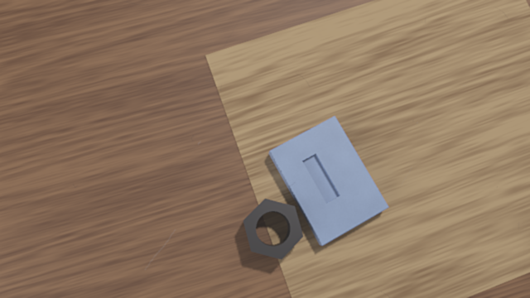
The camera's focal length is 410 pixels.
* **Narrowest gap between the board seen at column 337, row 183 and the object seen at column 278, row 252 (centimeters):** 0.4
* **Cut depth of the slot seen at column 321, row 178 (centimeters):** 0.4
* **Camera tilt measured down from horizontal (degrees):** 80
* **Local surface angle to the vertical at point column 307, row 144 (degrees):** 90
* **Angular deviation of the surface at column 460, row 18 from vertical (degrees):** 90
